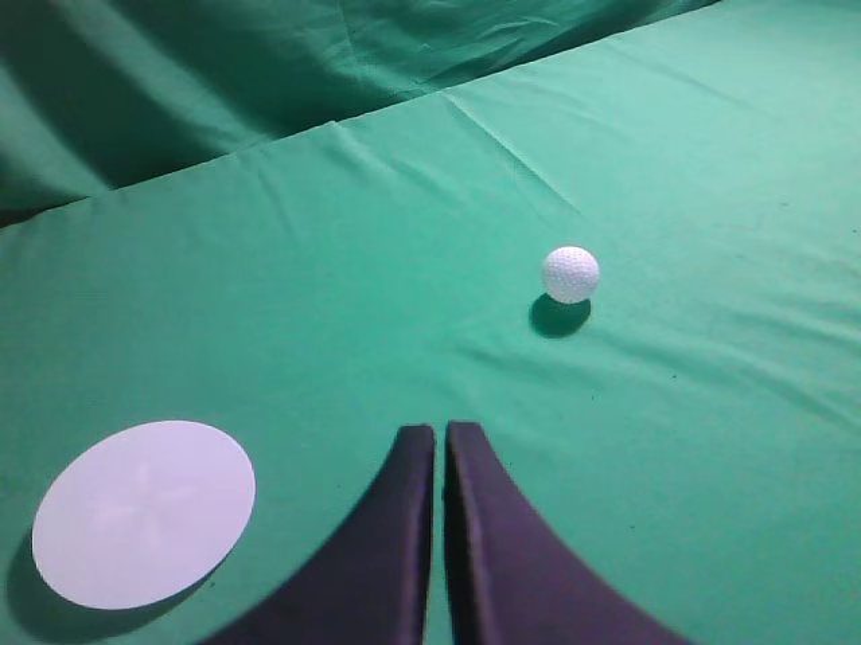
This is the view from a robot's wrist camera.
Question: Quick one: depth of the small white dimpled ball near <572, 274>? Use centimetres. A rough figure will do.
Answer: 45

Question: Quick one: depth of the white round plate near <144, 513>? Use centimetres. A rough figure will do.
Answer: 38

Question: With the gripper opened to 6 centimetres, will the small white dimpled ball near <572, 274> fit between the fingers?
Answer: yes

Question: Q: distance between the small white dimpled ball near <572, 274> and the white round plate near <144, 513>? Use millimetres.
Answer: 301

